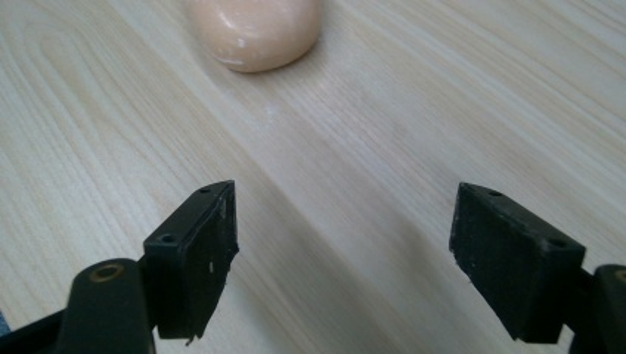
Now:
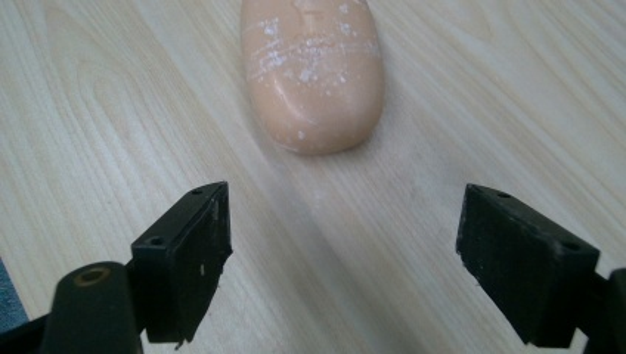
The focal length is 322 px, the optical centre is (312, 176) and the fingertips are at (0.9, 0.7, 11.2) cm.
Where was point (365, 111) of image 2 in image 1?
[300, 12]
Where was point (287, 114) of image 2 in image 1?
[224, 24]
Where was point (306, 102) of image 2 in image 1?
[241, 8]
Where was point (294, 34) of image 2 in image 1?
out of view
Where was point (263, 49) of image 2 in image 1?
out of view
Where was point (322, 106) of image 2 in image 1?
[258, 11]
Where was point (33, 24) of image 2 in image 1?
out of view
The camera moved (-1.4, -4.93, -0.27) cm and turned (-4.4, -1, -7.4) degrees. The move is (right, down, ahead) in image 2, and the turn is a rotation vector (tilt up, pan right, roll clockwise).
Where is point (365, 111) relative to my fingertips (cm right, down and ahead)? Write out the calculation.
In image 1: (300, 12)
Lens distortion: small
With the camera's turn undone = (300, 12) rotated by (4.4, 1, 7.4) degrees = (329, -20)
Disparity in y = -20 - 111 = -131 px
Pixels from centre = -20 - 176 = -196 px
Depth = (focal length * move down - pixels from centre * move ahead) / disparity = (322 * (-4.93) - (-196) * (-0.27)) / (-131) = (-1587.46 - 52.92) / (-131) = -1640.38 / (-131) = 12.5 cm
Right of the camera = (x - centre x) * depth / focal length = (365 - 312) * 12.5 / 322 = 2.1 cm
Down from the camera = (y - centre y) * depth / focal length = (111 - 176) * 12.5 / 322 = -2.5 cm
From the fingertips = (right, down, depth) - fingertips = (2.1, -2.5, 12.5) - (0.9, 0.7, 11.2) = (1.2, -3.2, 1.3) cm
Between the fingers? no
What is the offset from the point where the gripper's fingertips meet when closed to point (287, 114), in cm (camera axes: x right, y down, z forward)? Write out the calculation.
In image 1: (224, 24)
Lens distortion: small
With the camera's turn undone = (224, 24) rotated by (4.4, 1, 7.4) degrees = (249, -17)
Disparity in y = -17 - 114 = -131 px
Pixels from centre = -17 - 176 = -193 px
Depth = (focal length * move down - pixels from centre * move ahead) / disparity = (322 * (-4.93) - (-193) * (-0.27)) / (-131) = (-1587.46 - 52.11) / (-131) = -1639.57 / (-131) = 12.5 cm
Right of the camera = (x - centre x) * depth / focal length = (287 - 312) * 12.5 / 322 = -1.0 cm
Down from the camera = (y - centre y) * depth / focal length = (114 - 176) * 12.5 / 322 = -2.4 cm
From the fingertips = (right, down, depth) - fingertips = (-1.0, -2.4, 12.5) - (0.9, 0.7, 11.2) = (-1.9, -3.1, 1.3) cm
Between the fingers? no
